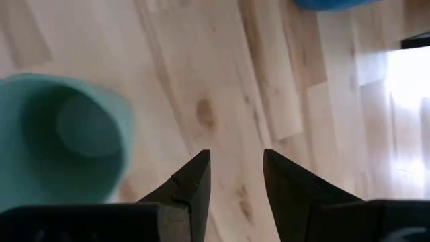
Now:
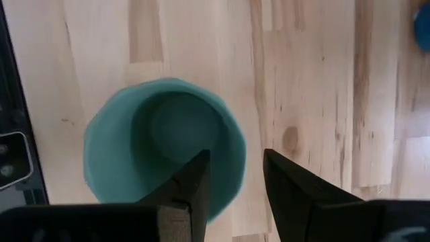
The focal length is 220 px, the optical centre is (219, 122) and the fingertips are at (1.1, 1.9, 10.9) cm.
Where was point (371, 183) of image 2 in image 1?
[287, 134]
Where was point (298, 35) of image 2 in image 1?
[185, 11]
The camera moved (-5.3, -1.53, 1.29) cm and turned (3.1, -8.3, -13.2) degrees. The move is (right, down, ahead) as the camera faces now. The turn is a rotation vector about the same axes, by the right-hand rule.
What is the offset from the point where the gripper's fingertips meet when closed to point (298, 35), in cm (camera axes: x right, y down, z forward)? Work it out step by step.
Same point in image 1: (185, 11)
Lens distortion: small
Corrected for the turn = (185, 11) rotated by (-3.1, 8.3, 13.2) degrees = (241, 25)
Parallax in x = 241 - 298 = -57 px
Pixels from centre = 241 - 219 = 22 px
Depth = (focal length * move right - pixels from centre * move ahead) / parallax = (220 * (-5.3) - 22 * 1.29) / (-57) = (-1166 - 28.38) / (-57) = -1194.38 / (-57) = 21.0 cm
Right of the camera = (x - centre x) * depth / focal length = (298 - 219) * 21.0 / 220 = 7.5 cm
Down from the camera = (y - centre y) * depth / focal length = (35 - 122) * 21.0 / 220 = -8.3 cm
From the fingertips = (right, down, depth) - fingertips = (7.5, -8.3, 21.0) - (1.1, 1.9, 10.9) = (6.4, -10.2, 10.1) cm
Would the fingertips close on that exact spot? no
